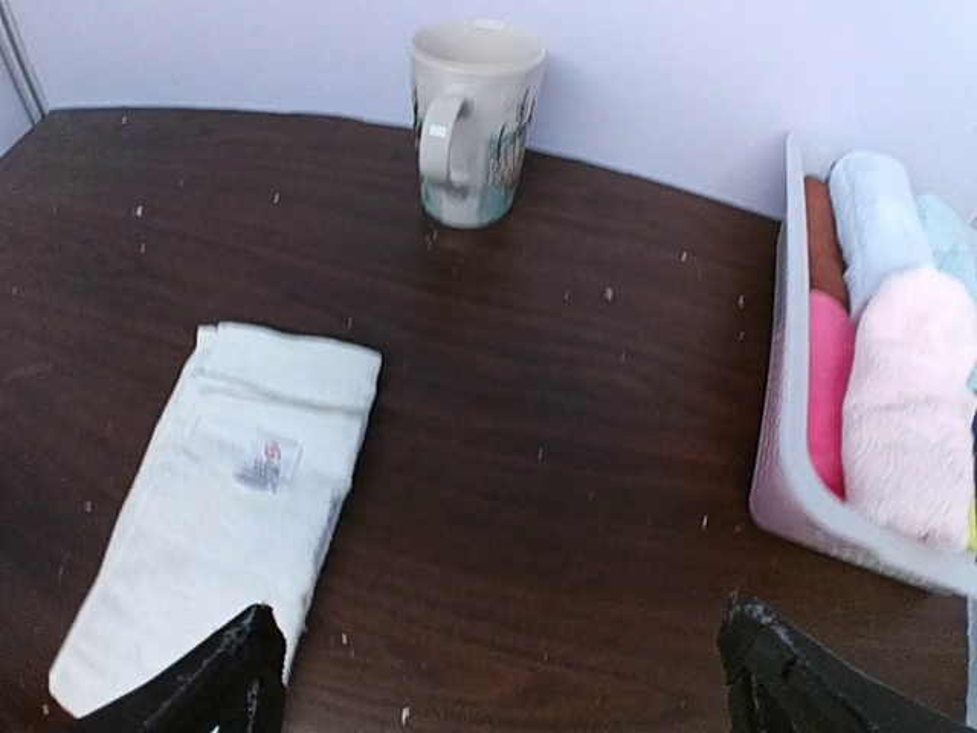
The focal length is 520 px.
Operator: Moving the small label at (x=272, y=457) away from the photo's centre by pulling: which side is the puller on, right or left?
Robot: left
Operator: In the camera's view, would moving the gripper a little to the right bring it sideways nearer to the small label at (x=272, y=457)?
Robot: no
